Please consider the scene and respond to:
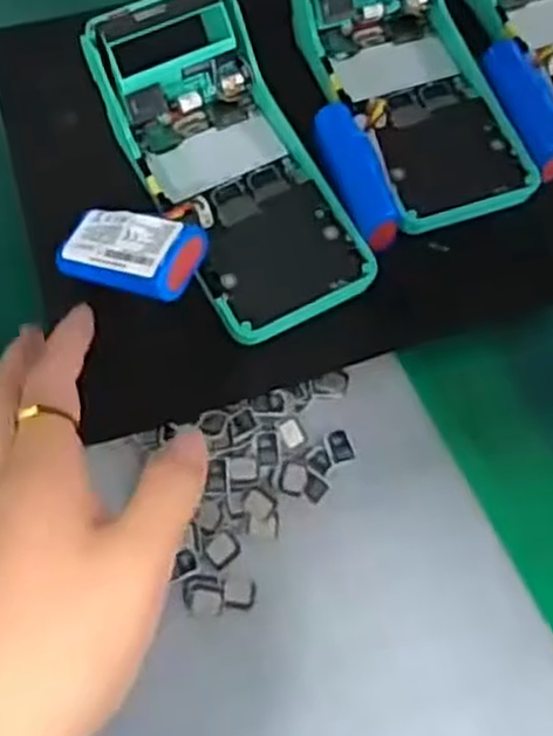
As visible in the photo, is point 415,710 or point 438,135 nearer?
point 415,710

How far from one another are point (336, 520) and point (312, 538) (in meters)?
0.013

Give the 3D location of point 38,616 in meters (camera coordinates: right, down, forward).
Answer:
(-0.071, 0.071, 0.272)

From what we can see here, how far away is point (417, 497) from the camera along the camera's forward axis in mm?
395

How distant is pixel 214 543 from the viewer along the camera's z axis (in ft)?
1.250

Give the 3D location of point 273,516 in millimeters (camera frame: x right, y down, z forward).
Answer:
(-2, 59, 385)

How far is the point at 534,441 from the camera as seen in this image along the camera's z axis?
404 mm

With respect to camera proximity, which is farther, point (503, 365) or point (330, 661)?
point (503, 365)

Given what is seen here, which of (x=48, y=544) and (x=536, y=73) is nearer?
(x=48, y=544)

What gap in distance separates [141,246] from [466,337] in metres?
0.159

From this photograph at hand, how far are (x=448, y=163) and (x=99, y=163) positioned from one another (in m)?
0.201

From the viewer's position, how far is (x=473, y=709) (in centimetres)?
36.2

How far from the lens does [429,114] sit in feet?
1.396

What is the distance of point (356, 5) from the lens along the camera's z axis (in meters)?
0.425

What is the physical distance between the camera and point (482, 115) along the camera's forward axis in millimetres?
424

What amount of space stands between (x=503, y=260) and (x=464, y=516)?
11.8cm

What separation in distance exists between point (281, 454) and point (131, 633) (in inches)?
5.00

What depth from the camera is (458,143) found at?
419 mm

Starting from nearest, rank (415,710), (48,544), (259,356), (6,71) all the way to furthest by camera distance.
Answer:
(48,544) < (415,710) < (259,356) < (6,71)

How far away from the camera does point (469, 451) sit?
1.321 ft

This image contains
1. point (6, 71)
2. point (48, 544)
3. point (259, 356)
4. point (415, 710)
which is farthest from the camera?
point (6, 71)

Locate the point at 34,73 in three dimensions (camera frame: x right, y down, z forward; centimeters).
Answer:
(-13.9, -16.9, 46.6)

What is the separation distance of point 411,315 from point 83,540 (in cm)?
19.7
